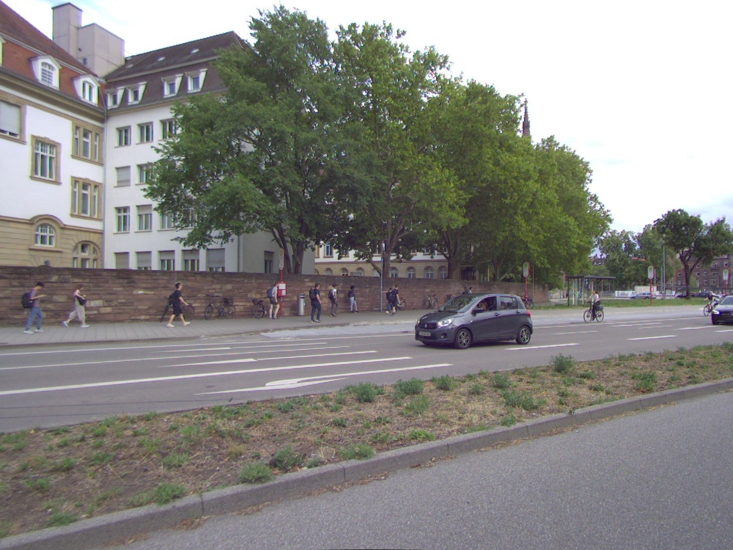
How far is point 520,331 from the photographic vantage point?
13339mm

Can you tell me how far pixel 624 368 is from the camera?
23.9 feet

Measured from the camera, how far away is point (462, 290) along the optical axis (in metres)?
37.2

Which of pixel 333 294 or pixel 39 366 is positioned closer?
pixel 39 366

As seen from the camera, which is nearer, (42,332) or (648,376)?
(648,376)

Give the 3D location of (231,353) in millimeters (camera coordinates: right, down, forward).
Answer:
(-3138, 1744, 10513)

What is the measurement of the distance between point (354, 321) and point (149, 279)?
954 centimetres

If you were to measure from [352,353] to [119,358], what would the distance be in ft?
16.3

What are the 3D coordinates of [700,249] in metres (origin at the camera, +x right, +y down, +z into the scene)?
(40.37, -2.94, 53.87)

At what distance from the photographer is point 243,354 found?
1031cm

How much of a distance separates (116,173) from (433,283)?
26.6 metres

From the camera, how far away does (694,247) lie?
53829 mm

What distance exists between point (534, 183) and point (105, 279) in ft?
83.7

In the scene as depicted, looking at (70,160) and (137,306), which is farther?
(70,160)

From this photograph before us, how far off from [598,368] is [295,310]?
1910 centimetres

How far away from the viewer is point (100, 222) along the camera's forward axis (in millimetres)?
36812

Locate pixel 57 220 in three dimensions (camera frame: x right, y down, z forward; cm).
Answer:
(-2268, -385, 3347)

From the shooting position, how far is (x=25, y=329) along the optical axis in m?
15.4

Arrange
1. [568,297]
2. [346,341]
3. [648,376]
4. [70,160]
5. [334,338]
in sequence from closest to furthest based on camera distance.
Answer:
[648,376], [346,341], [334,338], [70,160], [568,297]

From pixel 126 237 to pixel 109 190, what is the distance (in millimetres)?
4086

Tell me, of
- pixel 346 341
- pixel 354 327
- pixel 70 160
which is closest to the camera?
pixel 346 341

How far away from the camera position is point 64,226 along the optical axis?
3419cm

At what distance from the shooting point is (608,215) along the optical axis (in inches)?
2136
